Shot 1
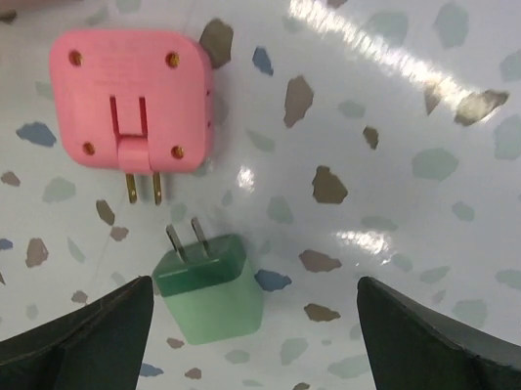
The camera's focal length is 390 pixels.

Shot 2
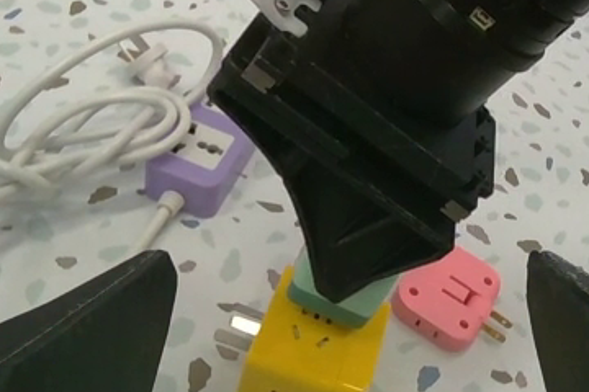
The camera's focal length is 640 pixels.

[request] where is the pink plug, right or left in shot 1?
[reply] left
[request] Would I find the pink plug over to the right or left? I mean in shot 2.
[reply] right
